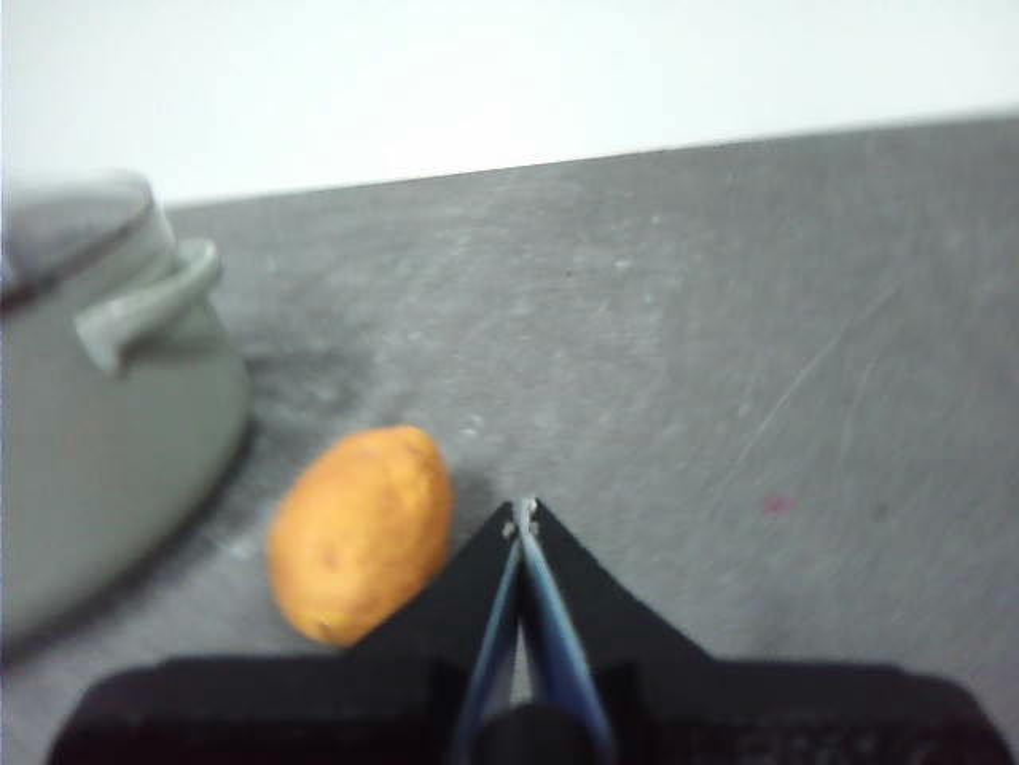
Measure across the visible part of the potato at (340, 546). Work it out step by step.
True size: about 8.1 cm
Opposite edges: (273, 600), (445, 462)
Size in the image = sqrt((445 - 273)^2 + (600 - 462)^2) = 221 px
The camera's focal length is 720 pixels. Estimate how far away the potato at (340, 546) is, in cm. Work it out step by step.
Distance from the camera = focal length * true size / size in the image = 720 * 8.1 / 221 = 26.4 cm
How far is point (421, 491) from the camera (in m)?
0.275
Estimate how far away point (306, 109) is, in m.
0.807
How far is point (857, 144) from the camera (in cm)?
63.2
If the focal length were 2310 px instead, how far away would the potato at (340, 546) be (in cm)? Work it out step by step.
Distance from the camera = focal length * true size / size in the image = 2310 * 8.1 / 221 = 84.7 cm
